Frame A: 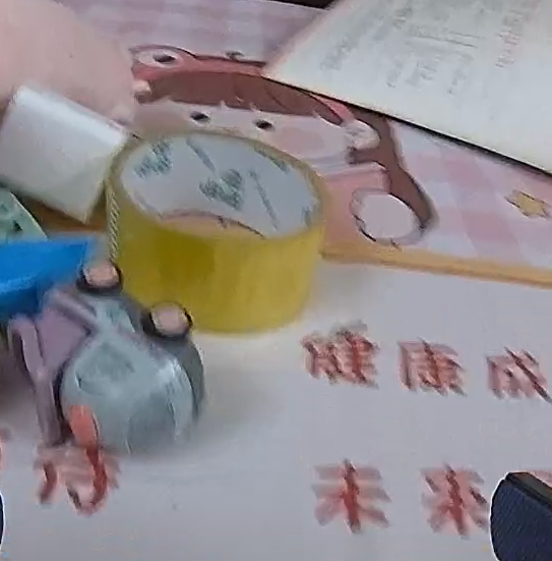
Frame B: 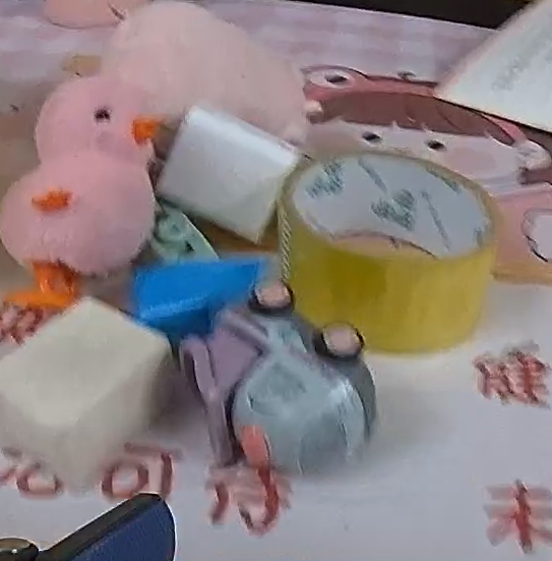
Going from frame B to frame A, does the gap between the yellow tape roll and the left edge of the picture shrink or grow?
Shrink
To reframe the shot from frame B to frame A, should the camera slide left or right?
Right
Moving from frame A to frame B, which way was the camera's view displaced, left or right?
Left
